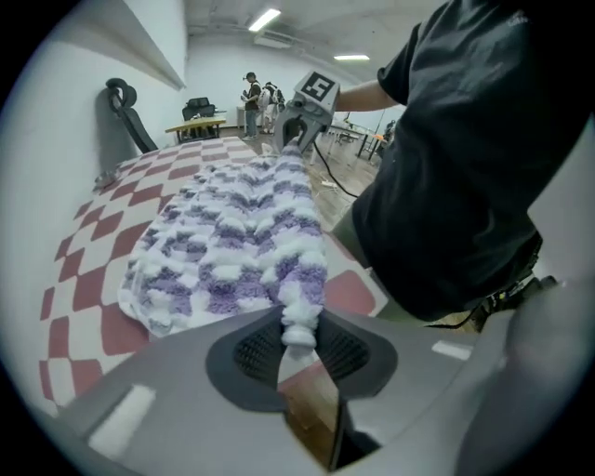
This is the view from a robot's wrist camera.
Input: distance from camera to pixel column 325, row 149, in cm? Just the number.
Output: 338.9
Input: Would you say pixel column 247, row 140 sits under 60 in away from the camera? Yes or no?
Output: no
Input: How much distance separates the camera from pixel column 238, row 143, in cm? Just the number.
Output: 46.9
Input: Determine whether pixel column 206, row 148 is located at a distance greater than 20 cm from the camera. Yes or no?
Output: yes
